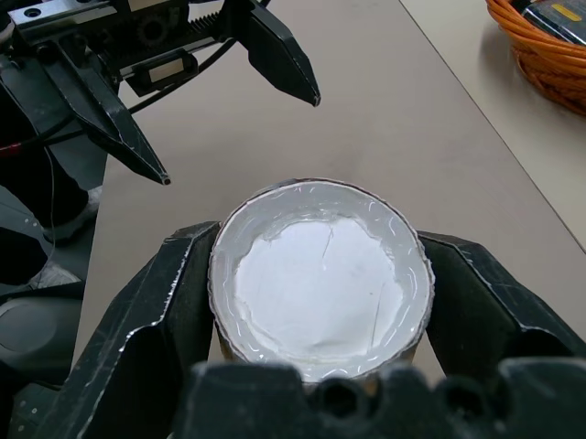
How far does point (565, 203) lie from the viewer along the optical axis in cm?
30.1

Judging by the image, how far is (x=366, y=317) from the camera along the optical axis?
0.08 m

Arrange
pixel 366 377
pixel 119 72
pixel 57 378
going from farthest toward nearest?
1. pixel 57 378
2. pixel 119 72
3. pixel 366 377

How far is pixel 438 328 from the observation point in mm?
86

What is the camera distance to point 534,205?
30.4 cm

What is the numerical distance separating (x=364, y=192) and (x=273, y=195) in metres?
0.02

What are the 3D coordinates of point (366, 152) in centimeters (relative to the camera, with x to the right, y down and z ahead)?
(7.5, -6.3, 35.0)

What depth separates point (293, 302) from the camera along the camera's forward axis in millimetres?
81

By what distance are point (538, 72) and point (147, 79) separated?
368mm

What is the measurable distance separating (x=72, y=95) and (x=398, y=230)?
122 millimetres

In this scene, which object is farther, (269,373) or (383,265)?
(383,265)

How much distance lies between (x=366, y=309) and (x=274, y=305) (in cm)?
2.0

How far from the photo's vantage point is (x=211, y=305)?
0.08 metres

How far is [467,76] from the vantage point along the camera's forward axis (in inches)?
16.14

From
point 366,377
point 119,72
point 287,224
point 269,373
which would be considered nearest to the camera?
point 269,373

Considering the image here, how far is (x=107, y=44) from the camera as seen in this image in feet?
0.53

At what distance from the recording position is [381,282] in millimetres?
82

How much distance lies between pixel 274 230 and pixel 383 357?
0.04 metres

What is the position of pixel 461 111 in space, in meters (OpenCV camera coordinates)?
(0.181, -0.111, 0.377)

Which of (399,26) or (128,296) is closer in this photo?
(128,296)

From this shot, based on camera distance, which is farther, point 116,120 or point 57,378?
point 57,378

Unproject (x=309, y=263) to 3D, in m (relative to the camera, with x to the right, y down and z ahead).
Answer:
(0.005, 0.011, 0.086)

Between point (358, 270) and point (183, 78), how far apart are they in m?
0.16
